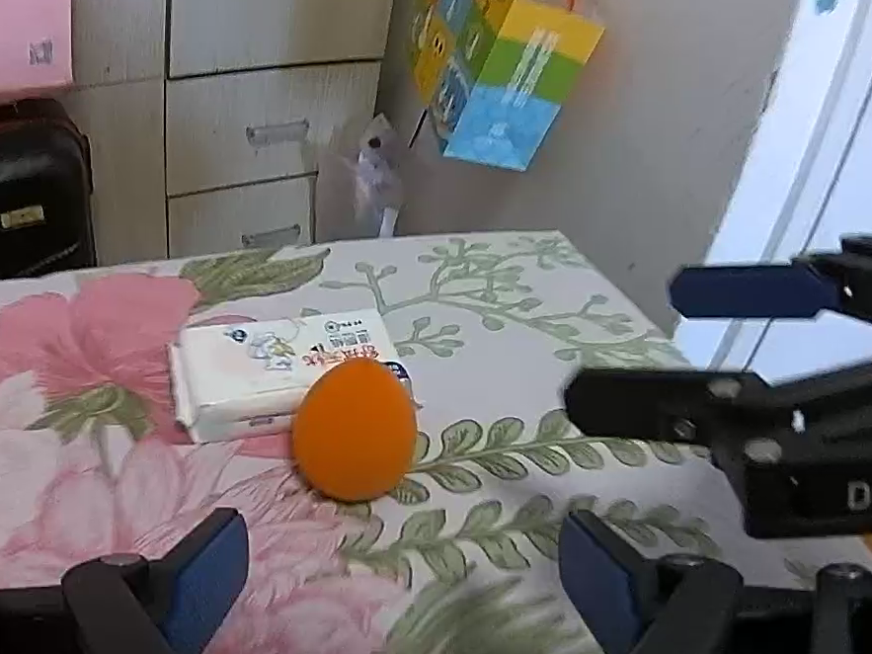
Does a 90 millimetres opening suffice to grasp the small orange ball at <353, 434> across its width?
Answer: yes
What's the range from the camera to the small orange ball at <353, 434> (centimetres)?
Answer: About 22.3 centimetres.
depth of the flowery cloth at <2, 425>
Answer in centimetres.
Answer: The depth is 23.9 centimetres.
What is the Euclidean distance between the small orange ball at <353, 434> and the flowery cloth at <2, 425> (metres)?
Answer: Just about 0.131 metres.
